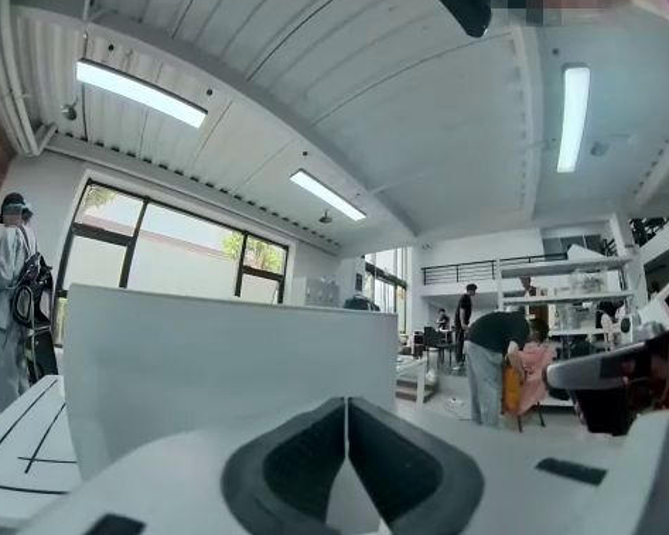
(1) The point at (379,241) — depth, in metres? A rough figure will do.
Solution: 4.29 m
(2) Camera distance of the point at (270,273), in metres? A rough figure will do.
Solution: 3.93 m
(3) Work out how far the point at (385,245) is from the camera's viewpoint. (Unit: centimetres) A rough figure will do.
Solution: 420 cm
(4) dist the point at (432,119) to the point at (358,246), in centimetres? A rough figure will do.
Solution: 308 cm
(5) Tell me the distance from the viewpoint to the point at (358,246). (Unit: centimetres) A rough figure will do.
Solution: 464 cm
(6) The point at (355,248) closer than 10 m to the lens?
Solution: Yes
